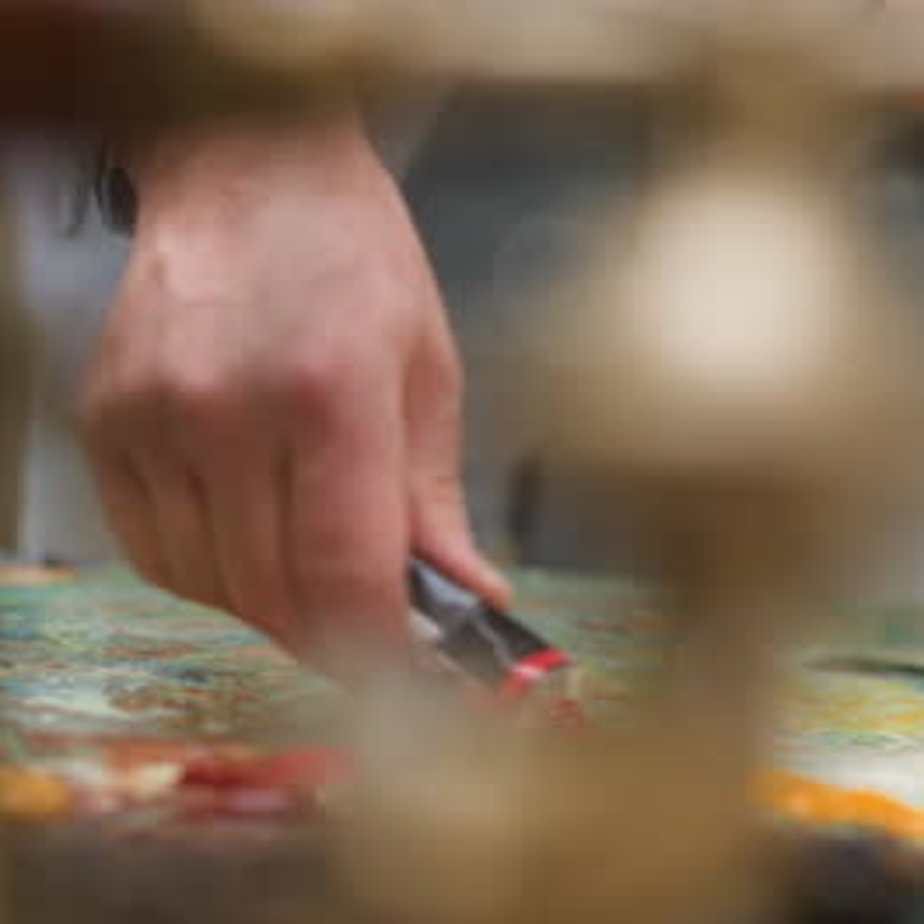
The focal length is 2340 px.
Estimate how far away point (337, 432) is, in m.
0.532
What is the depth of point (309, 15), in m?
0.442
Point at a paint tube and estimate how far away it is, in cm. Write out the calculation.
Pixel: (484, 642)
Opposite edges: (411, 586), (568, 708)
Apparent size = √((568 - 411)² + (708 - 586)²) = 199 px
Actual size ≈ 5.0 cm
Depth = focal length × actual size / apparent size = 2340 × 5.0 / 199 = 58.8 cm
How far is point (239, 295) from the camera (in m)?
0.517
